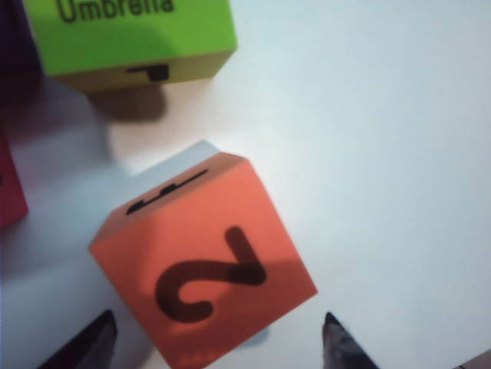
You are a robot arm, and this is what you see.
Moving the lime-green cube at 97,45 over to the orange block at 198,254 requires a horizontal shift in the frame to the right.
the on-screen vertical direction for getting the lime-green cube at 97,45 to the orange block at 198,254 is down
